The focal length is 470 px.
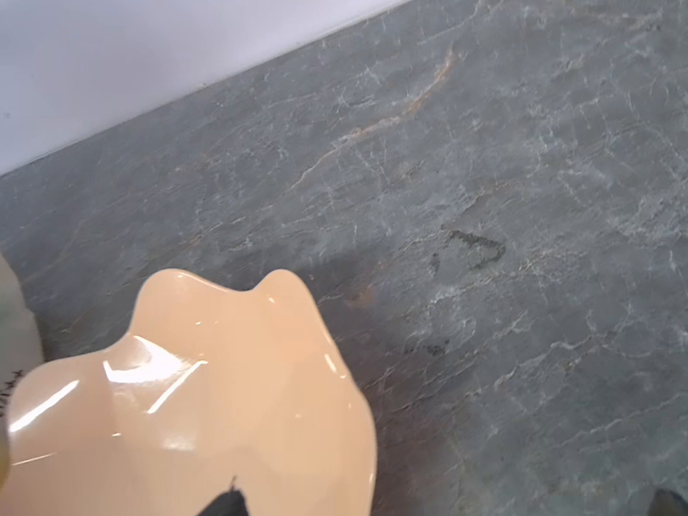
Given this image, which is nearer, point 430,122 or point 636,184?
point 636,184

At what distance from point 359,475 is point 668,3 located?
376 mm

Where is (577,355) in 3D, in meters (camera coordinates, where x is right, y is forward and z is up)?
(0.124, 0.229, -0.048)

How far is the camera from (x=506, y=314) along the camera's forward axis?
0.260 meters

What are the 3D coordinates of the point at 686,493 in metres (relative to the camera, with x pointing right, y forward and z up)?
(0.149, 0.179, -0.097)

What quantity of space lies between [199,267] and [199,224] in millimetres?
46

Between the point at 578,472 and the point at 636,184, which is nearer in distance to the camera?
the point at 578,472

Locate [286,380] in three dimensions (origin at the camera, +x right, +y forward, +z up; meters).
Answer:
(-0.029, 0.278, -0.064)

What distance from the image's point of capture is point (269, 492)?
271mm

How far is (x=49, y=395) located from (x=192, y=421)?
8.6 cm

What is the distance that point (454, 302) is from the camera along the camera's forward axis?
0.280 meters

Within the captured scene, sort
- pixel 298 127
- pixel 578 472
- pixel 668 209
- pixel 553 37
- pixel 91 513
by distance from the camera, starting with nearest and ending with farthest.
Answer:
pixel 578 472 < pixel 668 209 < pixel 91 513 < pixel 553 37 < pixel 298 127

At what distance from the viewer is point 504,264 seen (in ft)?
0.905

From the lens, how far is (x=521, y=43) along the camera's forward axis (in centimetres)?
36.3

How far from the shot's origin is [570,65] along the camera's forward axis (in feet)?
1.074

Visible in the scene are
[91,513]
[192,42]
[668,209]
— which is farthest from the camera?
[192,42]

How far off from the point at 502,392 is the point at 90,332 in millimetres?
347

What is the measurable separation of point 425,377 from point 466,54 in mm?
265

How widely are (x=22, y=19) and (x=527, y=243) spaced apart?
0.557 metres

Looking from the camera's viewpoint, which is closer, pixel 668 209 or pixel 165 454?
pixel 668 209

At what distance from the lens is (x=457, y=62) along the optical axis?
0.388m

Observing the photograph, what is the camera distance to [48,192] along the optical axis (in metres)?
0.600

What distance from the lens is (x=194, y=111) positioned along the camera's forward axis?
546 mm
